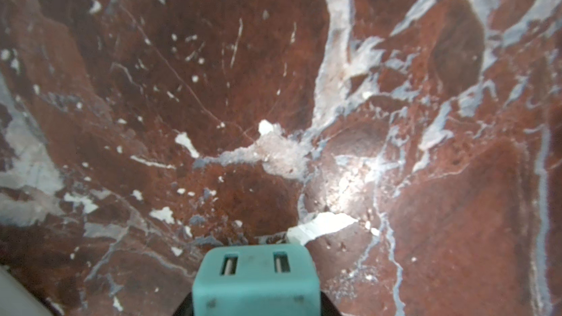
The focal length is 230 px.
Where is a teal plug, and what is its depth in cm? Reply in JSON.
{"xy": [255, 289], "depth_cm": 6.9}
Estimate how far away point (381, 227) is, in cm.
9.0
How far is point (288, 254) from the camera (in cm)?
8.1
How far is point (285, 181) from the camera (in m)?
0.086
